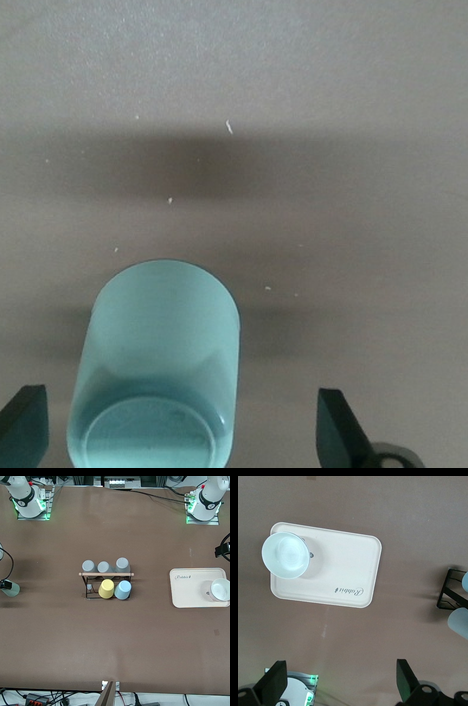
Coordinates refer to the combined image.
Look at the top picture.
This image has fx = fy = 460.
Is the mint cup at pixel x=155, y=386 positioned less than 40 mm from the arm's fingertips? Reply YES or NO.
YES.
